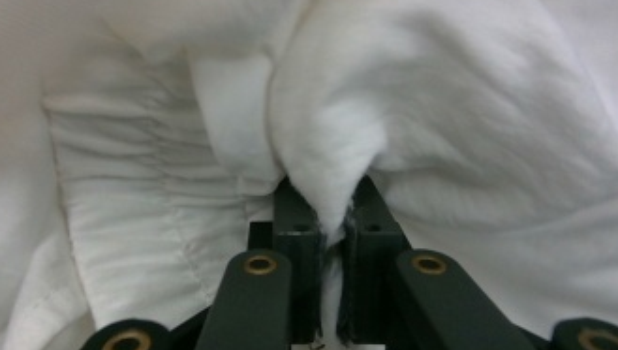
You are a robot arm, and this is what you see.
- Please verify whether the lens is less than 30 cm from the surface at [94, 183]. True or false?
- true
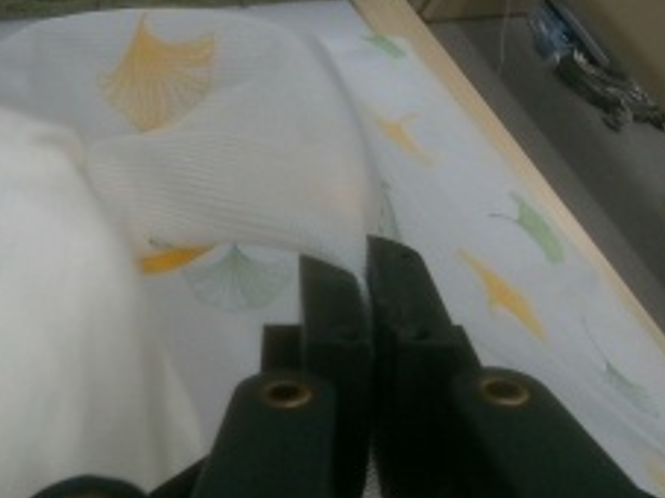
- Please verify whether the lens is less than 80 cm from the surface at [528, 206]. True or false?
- true
